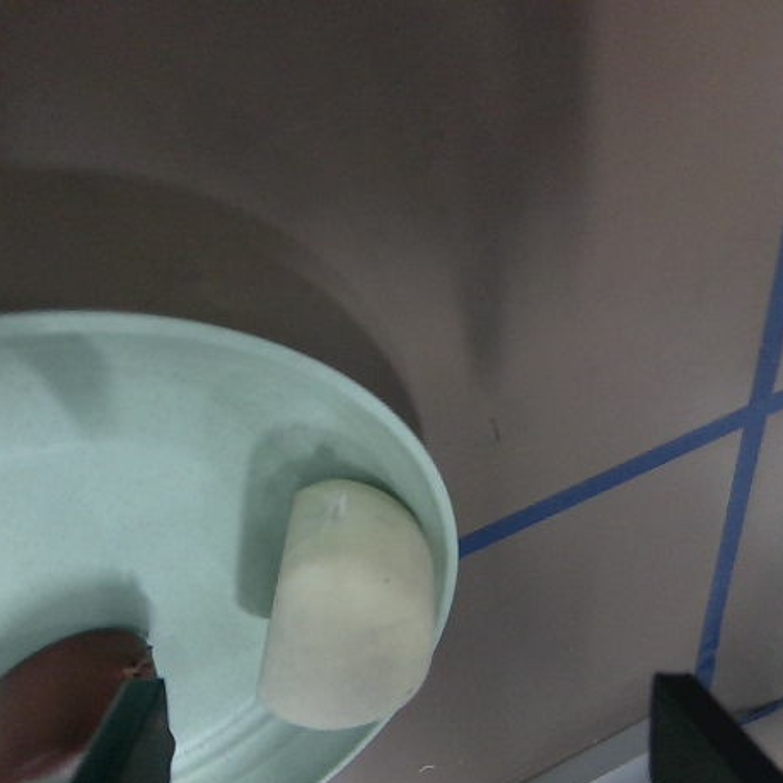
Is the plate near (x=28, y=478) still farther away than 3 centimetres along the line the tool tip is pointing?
No
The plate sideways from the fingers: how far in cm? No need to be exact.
Looks like 8 centimetres left.
